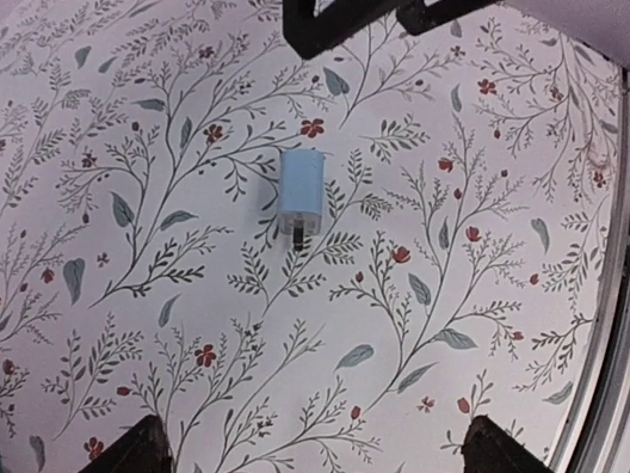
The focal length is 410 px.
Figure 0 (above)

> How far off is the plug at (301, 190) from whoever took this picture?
237 mm
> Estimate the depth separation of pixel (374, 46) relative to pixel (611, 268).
65 mm
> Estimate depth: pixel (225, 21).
341 mm
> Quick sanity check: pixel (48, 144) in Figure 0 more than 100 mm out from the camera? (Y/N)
Y
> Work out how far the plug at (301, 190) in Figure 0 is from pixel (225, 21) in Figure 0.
217 mm
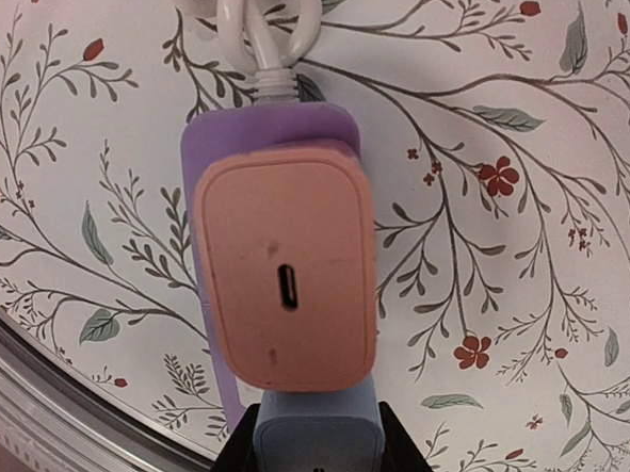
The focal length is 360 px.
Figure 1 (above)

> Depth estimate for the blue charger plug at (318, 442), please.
67 mm
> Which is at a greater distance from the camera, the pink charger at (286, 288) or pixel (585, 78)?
pixel (585, 78)
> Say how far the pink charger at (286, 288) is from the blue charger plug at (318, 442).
35 mm
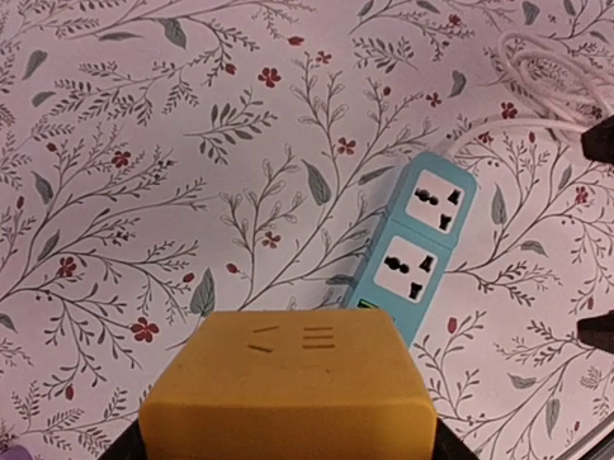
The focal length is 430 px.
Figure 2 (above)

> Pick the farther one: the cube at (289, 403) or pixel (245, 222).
pixel (245, 222)
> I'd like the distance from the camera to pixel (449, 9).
336 mm
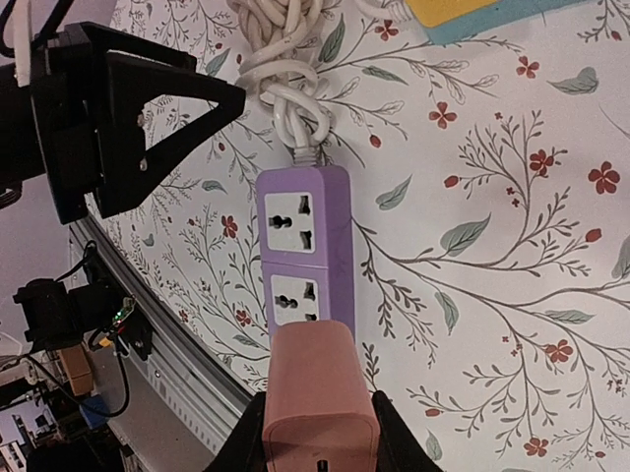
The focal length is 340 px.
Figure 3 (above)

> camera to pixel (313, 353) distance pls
88 mm
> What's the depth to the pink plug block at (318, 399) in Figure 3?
69 mm
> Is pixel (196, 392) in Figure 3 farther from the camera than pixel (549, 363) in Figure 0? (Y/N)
Y
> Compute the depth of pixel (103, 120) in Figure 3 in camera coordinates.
105 mm
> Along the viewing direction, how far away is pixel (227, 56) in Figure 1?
102 mm
